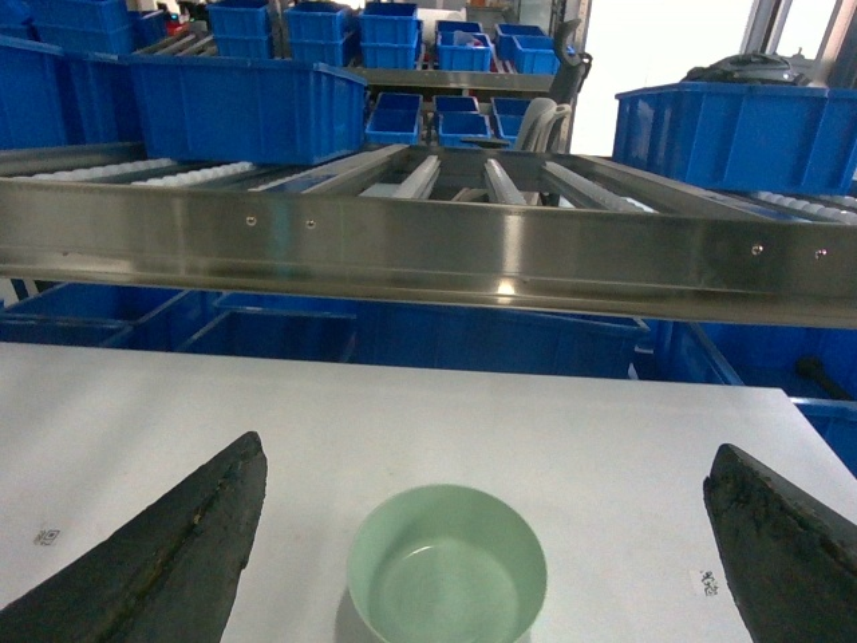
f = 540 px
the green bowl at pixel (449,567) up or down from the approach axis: Down.
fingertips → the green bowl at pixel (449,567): 30 cm.
